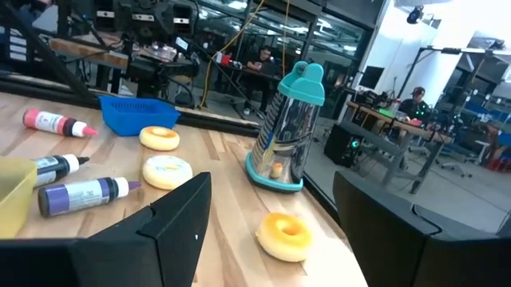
If the end effector wanted to touch the yellow doughnut @ <284, 234>, how should it shift along each of its own axes (centimetres)? Use a full sentence.
Your fingertips get to the yellow doughnut @ <284, 234> if you move the hand 3.2 cm to the right, 18.8 cm down and 19.2 cm forward.

How far does the arm still need to advance before the fingertips are even with the purple bottle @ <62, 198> (centimetres)? Use a full sentence.
The approach-axis offset between the TCP and the purple bottle is 16.0 cm.

Camera distance of the frosted doughnut @ <168, 171> (centimetres)? Use a full sentence.
From where the picture was taken, the frosted doughnut @ <168, 171> is about 41.8 cm away.

